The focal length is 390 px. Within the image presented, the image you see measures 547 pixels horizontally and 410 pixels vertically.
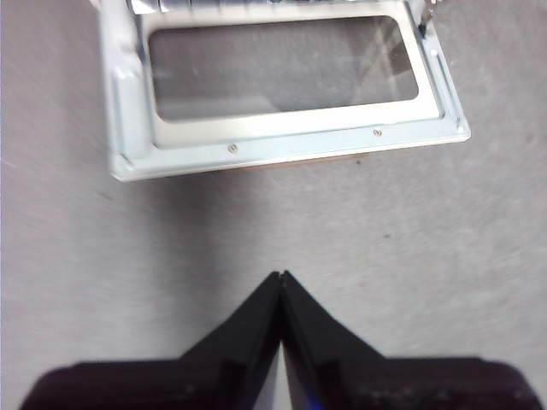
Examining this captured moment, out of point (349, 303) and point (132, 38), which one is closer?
point (132, 38)

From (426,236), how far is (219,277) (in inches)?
7.28

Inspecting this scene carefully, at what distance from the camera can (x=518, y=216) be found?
369mm

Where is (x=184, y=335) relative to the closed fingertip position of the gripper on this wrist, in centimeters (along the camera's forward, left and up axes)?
(16.1, 7.1, -6.5)

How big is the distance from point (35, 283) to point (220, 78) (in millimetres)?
217

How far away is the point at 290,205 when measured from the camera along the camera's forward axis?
0.327m

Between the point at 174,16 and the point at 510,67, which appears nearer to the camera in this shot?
the point at 174,16

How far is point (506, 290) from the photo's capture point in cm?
34.8

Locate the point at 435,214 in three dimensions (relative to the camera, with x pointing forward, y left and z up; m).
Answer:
(0.352, -0.140, -0.008)

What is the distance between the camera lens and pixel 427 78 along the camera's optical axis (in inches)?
13.43

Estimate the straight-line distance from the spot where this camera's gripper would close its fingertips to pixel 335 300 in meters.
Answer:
0.201

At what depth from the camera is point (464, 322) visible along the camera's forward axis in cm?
33.2

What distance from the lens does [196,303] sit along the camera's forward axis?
0.292 meters

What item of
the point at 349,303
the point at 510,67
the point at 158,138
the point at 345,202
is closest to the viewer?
the point at 158,138

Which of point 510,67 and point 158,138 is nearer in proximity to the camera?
point 158,138

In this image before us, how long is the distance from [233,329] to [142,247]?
0.733 ft

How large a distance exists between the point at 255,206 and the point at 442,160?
185 millimetres

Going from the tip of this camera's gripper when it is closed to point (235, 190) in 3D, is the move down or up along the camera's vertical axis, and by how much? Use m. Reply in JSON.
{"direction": "up", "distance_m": 0.042}

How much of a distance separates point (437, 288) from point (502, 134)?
175 mm

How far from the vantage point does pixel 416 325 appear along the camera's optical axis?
32.3 centimetres

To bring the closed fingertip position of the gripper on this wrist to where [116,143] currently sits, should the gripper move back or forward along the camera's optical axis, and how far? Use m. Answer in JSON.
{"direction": "forward", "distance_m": 0.139}

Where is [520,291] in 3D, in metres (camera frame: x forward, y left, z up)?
(0.351, -0.216, -0.078)

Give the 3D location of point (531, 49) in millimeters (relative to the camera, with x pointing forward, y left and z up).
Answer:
(425, -275, 171)

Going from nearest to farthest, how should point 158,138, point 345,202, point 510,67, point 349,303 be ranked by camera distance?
point 158,138, point 349,303, point 345,202, point 510,67

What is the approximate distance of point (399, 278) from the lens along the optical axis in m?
0.330

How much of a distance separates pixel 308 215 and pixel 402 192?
92 millimetres

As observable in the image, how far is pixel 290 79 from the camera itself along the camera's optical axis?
356mm
